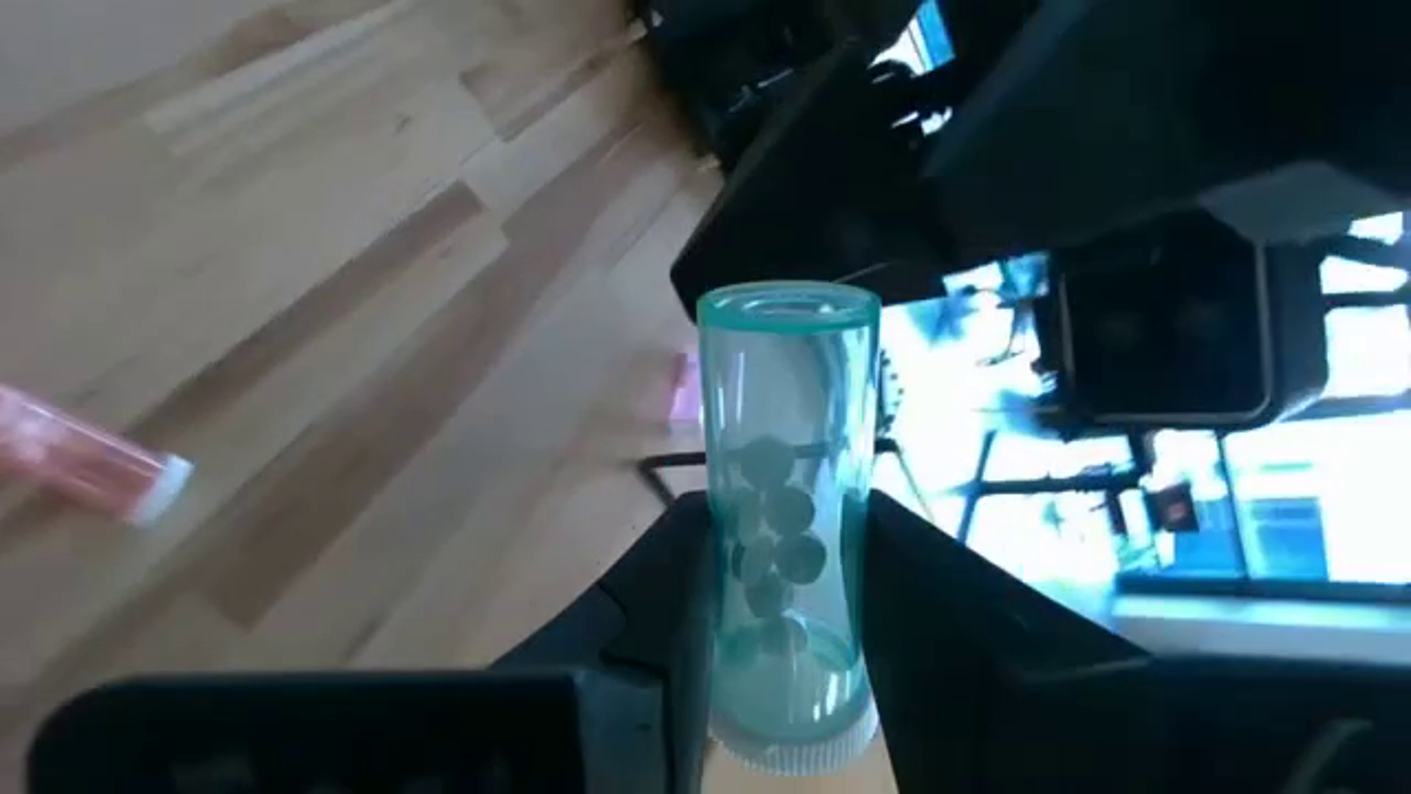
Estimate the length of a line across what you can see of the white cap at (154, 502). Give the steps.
Physical size ≈ 2.8 cm
Endpoints: (138, 526), (184, 459)
Size in pixels = sqrt((184 - 138)^2 + (526 - 459)^2) = 81 px
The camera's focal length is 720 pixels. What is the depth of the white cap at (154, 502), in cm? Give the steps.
Depth = focal length * physical size / size in pixels = 720 * 2.8 / 81 = 24.9 cm
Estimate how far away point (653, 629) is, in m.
0.065
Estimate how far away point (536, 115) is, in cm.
43.3
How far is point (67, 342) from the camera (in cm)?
24.9
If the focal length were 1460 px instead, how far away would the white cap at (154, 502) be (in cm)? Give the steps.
Depth = focal length * physical size / size in pixels = 1460 * 2.8 / 81 = 50.5 cm
